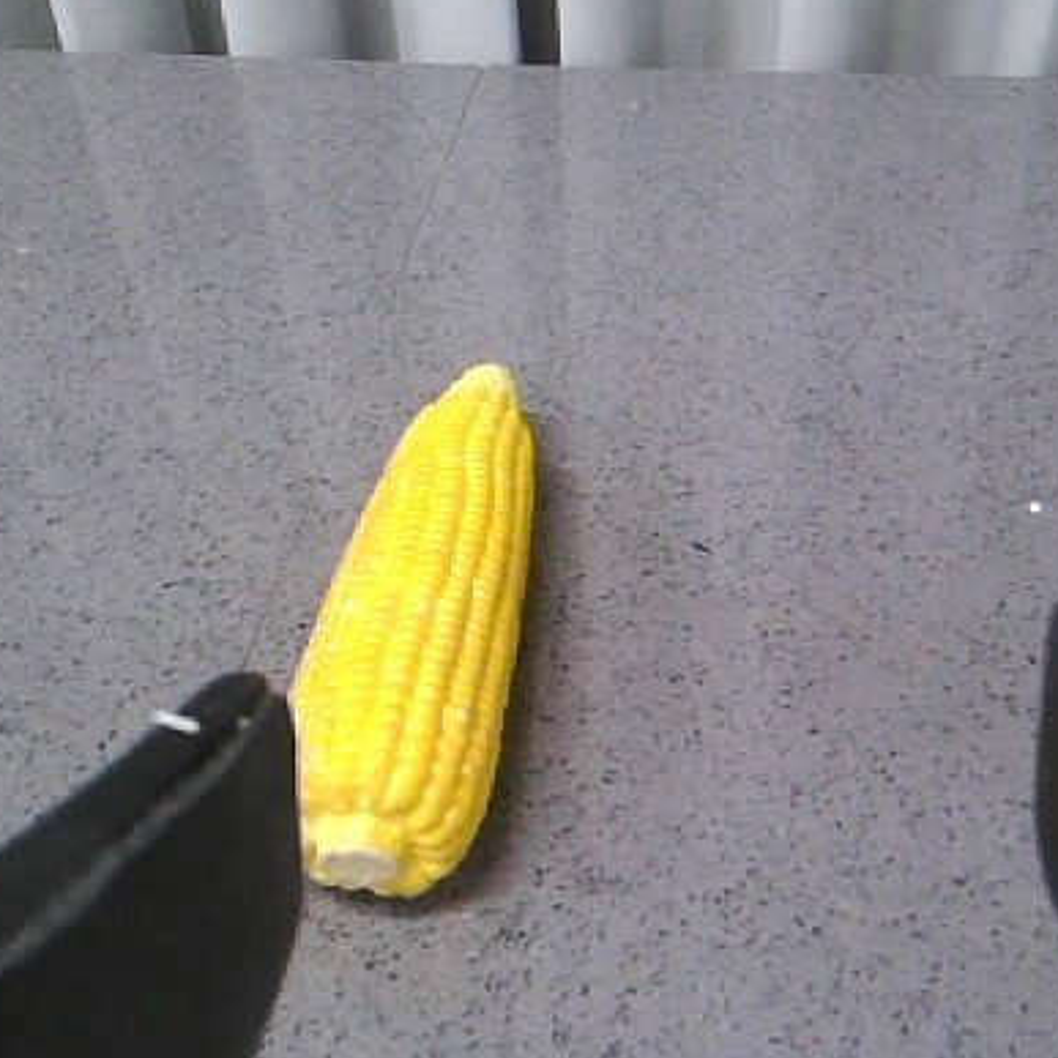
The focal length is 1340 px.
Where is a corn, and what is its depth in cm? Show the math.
Pixel: (405, 668)
Edges: (320, 611), (514, 641)
Size in pixels = √((514 - 320)² + (641 - 611)²) = 196 px
Physical size ≈ 4.8 cm
Distance = focal length · physical size / size in pixels = 1340 · 4.8 / 196 = 32.8 cm
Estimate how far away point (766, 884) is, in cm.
31.6
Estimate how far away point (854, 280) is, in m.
0.53
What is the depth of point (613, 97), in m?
0.67
